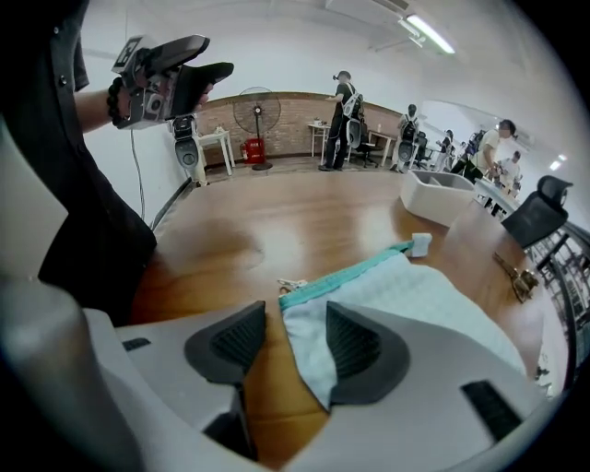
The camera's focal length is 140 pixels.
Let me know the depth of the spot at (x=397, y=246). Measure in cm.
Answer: In camera coordinates, the spot at (x=397, y=246) has a depth of 15.3 centimeters.
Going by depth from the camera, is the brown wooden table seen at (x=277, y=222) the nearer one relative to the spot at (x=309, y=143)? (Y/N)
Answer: Y
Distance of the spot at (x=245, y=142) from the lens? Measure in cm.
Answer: Measured from the camera, the spot at (x=245, y=142) is 260.9 centimeters away.
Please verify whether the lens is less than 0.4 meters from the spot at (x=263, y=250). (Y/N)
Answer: Y
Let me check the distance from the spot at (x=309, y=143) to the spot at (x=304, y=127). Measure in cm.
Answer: A string stretched from the spot at (x=309, y=143) to the spot at (x=304, y=127) would measure 38.5 centimeters.
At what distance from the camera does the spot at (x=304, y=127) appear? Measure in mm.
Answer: The range from the camera to the spot at (x=304, y=127) is 2663 millimeters.
